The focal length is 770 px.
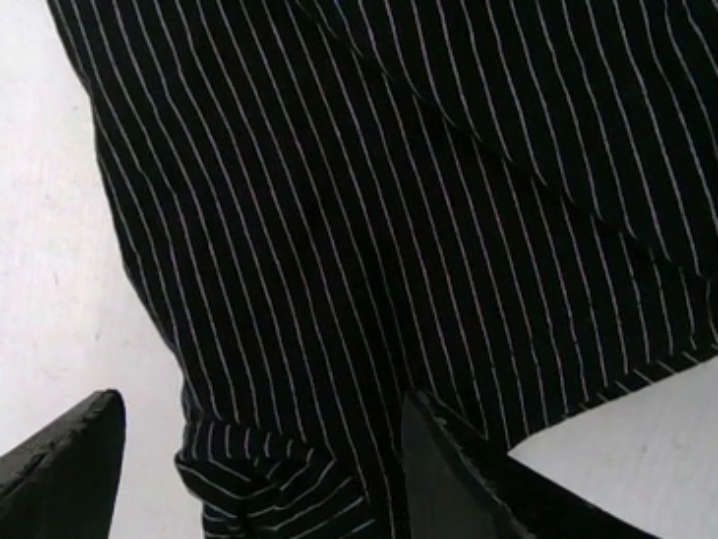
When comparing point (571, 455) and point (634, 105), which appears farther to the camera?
point (571, 455)

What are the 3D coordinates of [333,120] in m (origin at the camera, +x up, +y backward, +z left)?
(0.035, -0.179, 0.006)

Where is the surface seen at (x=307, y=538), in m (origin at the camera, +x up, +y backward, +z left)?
(-0.060, -0.171, 0.012)

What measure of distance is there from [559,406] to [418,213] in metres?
0.056

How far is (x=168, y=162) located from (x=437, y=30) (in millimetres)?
71

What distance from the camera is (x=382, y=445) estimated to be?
0.565 ft

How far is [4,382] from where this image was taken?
0.234m

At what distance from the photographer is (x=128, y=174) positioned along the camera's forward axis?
18.7cm

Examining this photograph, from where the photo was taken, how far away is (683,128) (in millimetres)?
162

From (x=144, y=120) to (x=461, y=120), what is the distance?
7.6 centimetres

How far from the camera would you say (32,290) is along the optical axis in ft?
0.733

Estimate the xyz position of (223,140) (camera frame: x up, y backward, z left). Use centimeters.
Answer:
(3.1, -18.3, 3.3)

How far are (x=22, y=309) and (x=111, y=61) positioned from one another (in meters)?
0.087

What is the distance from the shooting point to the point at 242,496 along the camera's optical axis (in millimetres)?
188

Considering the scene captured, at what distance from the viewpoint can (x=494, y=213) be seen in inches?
6.92

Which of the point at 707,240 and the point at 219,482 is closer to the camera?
the point at 707,240

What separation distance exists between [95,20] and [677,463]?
176 mm

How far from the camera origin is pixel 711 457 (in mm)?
183

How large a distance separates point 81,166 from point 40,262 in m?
0.033

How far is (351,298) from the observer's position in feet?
0.591
